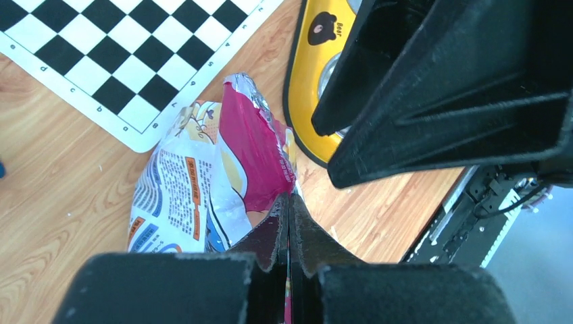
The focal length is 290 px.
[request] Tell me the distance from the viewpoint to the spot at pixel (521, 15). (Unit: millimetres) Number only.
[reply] 84
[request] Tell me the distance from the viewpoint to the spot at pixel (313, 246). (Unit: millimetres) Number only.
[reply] 83
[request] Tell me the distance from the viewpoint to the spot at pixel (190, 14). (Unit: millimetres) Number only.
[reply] 393
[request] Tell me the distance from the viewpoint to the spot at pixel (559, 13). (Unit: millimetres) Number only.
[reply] 78
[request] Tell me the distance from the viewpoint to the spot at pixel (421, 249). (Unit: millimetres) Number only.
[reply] 468
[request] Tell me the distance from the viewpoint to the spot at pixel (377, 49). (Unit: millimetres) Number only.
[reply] 133
